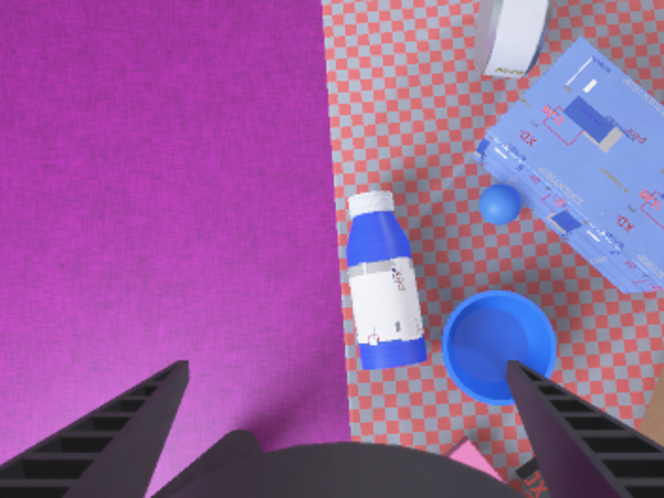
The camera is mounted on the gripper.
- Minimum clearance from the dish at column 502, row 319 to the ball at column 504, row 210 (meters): 0.046
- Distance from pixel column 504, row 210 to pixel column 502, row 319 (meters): 0.076
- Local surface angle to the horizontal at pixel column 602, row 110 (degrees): 0
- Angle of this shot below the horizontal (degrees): 82
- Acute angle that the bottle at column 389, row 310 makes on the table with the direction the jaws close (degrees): 82
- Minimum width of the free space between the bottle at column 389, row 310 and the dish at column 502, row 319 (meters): 0.010
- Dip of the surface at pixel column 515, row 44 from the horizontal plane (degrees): 58
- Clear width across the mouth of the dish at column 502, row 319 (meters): 0.066
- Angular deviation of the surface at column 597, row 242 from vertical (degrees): 1
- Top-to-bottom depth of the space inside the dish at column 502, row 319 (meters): 0.026
